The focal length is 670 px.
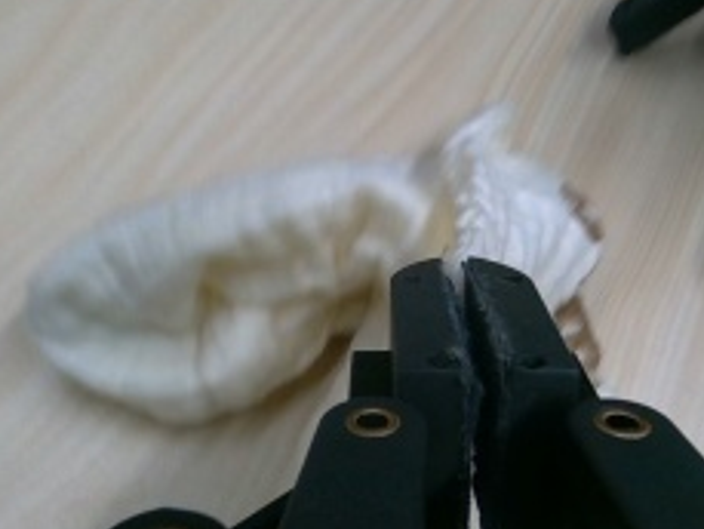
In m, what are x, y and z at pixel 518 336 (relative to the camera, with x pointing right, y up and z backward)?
(0.021, -0.009, -0.084)

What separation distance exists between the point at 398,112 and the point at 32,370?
13.3cm

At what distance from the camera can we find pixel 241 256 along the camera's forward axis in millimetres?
144

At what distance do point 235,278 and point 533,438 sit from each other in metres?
0.088

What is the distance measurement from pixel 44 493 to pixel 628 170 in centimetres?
19.5

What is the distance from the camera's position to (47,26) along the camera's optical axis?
223 mm

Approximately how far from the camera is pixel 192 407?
0.516ft

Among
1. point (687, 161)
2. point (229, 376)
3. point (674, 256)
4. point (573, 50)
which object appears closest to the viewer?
point (229, 376)

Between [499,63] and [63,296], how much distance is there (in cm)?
16.9

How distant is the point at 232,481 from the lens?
157mm

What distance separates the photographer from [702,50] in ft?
0.852

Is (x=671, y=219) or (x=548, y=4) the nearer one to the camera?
(x=671, y=219)

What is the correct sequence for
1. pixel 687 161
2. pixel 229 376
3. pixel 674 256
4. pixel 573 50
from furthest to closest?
pixel 573 50, pixel 687 161, pixel 674 256, pixel 229 376

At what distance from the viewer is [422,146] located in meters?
0.216

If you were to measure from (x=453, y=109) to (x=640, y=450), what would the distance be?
17.7cm

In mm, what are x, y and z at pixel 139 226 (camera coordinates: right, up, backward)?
(-44, 8, -142)

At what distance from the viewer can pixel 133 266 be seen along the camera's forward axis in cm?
14.1

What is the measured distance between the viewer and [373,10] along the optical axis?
0.246 metres

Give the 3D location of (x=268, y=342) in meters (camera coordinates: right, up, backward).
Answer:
(-0.019, -0.018, -0.156)

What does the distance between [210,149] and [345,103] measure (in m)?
0.048

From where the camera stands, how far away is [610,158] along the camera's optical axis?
22.3cm

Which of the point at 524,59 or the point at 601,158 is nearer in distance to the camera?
the point at 601,158

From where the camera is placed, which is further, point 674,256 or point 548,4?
point 548,4
